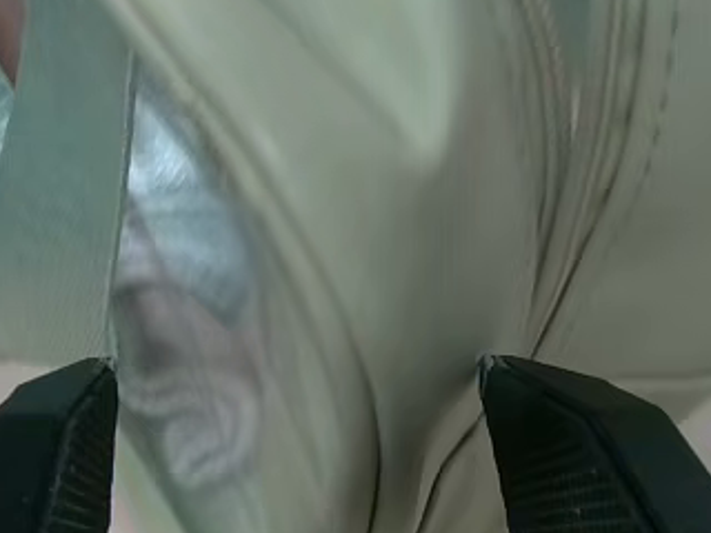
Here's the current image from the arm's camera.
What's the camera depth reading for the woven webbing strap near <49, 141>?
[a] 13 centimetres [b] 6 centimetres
[a] 13 centimetres
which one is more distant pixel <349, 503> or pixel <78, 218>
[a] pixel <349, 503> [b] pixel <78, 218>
[b] pixel <78, 218>
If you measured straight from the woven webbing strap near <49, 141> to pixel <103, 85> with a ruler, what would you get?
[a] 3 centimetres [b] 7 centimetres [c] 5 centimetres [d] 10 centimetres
[a] 3 centimetres
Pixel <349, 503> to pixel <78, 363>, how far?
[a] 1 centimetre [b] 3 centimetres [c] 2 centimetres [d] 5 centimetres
[b] 3 centimetres
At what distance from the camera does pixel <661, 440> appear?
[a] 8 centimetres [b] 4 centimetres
[a] 8 centimetres
